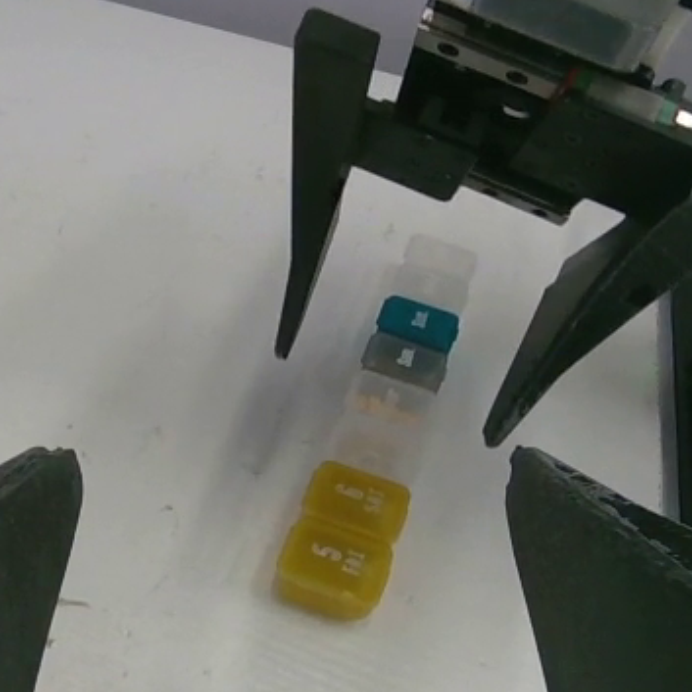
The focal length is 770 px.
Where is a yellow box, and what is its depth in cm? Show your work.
Location: (332, 567)
Endpoints: (280, 553), (382, 587)
Size in pixels = √((382 - 280)² + (587 - 553)²) = 108 px
Real size ≈ 4.1 cm
Distance = focal length × real size / size in pixels = 770 × 4.1 / 108 = 29.2 cm
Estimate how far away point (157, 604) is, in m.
0.300
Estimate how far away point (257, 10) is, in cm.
64.5
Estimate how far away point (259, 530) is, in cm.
32.7
